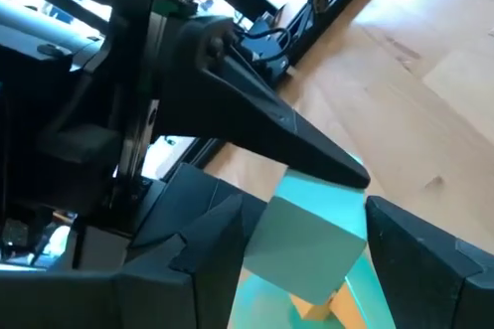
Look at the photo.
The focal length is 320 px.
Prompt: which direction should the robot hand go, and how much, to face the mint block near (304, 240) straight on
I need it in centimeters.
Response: left 0.2 centimeters / down 0.4 centimeters

